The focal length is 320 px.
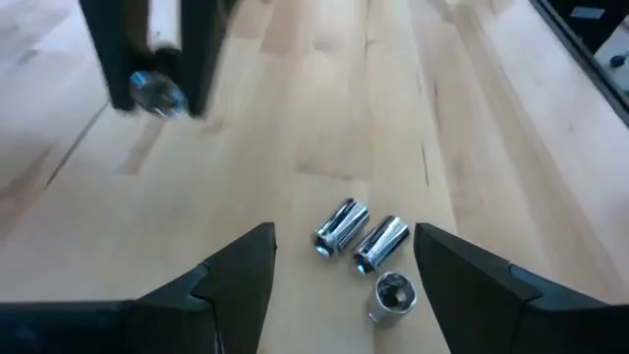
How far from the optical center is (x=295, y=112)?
21.7 cm

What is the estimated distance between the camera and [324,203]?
174 millimetres

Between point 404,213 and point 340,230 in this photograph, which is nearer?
point 340,230

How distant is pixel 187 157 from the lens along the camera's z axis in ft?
0.62

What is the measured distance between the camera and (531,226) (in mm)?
172

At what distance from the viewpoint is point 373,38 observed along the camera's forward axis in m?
0.28

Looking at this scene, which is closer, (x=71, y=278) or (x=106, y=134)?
(x=71, y=278)

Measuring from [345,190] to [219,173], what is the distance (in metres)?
0.07

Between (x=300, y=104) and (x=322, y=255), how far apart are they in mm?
113

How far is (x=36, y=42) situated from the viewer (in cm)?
25.2

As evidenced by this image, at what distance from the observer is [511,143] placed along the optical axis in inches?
8.31

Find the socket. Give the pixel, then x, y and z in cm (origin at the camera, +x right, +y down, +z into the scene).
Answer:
(157, 93), at (-5.3, -2.9, 10.6)

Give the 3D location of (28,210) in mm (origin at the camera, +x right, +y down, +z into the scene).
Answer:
(-148, 16, 161)

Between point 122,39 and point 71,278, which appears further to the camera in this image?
point 71,278

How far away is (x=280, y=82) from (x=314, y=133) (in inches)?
2.30

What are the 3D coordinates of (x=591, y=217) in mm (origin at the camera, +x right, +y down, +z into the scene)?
(155, 21, 178)

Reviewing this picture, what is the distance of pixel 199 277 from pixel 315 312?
0.279ft

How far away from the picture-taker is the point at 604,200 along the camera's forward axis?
0.19 m
